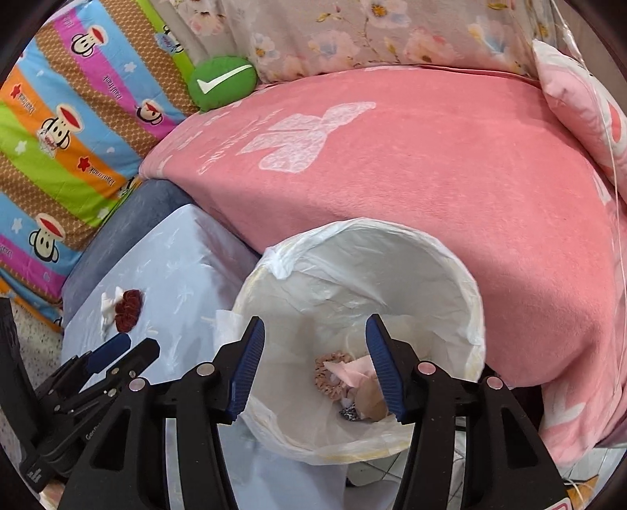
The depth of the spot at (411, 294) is 31.0 cm.
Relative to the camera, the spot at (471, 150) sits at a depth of 26.0 cm.
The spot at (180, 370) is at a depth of 25.3 cm.
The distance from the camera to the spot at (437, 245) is 21.7 cm.
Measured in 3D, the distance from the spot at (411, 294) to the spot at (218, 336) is 24.6 cm.
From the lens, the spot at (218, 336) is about 23.4 cm away.
